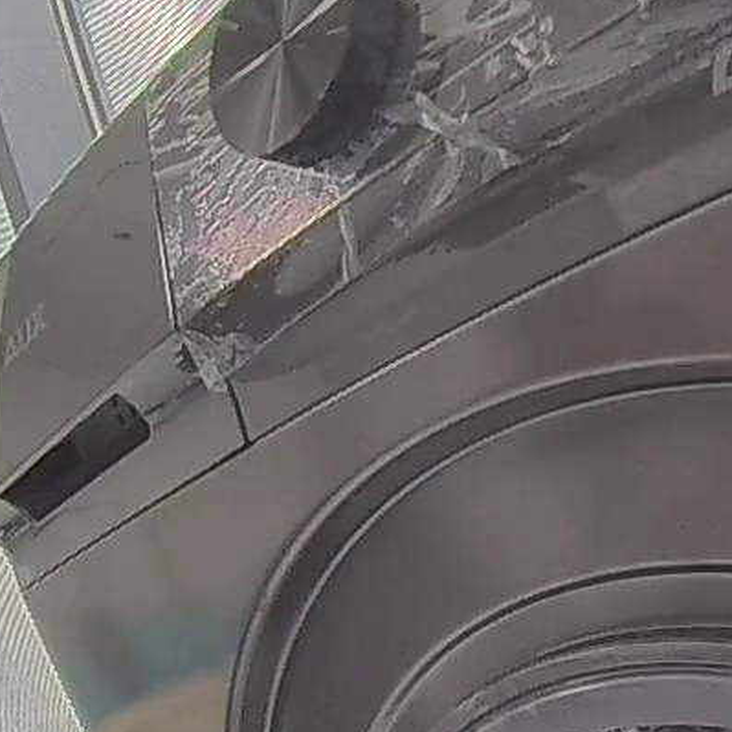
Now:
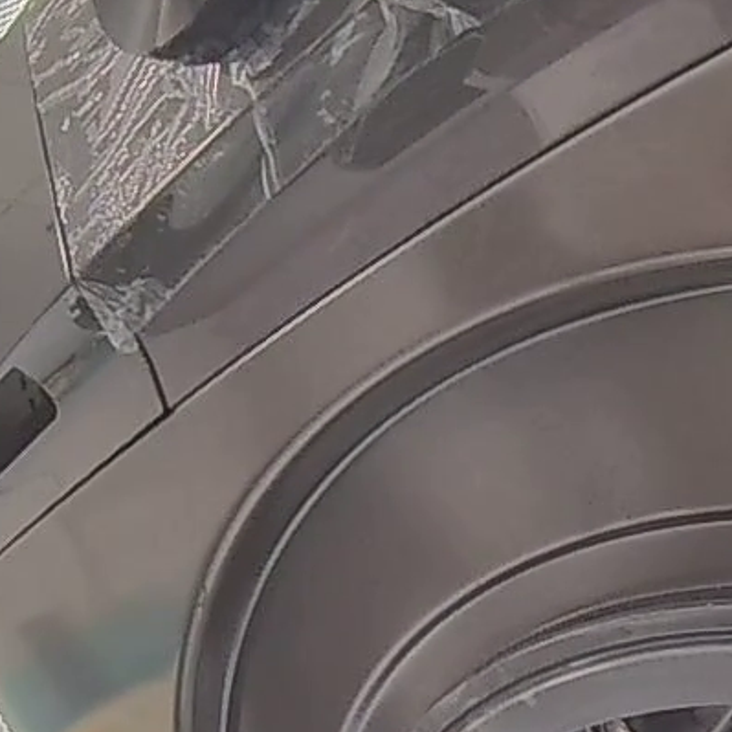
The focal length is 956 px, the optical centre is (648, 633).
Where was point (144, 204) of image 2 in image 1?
[243, 273]
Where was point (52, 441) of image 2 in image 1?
[141, 459]
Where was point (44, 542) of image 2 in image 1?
[126, 545]
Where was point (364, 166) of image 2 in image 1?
[432, 257]
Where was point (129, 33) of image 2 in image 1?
[241, 138]
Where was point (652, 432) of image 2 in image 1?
[642, 497]
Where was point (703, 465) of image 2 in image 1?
[681, 527]
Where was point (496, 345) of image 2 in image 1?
[522, 418]
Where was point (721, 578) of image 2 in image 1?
[692, 621]
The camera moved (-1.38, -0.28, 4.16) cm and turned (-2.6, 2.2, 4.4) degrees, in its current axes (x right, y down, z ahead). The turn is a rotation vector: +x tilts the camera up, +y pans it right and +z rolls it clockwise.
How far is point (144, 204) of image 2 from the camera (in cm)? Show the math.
Same point in image 1: (243, 273)
Lens distortion: too large to triangulate
Depth ≈ 19.1 cm
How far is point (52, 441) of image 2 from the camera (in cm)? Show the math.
Same point in image 1: (141, 459)
Lens distortion: too large to triangulate
Depth ≈ 25.0 cm
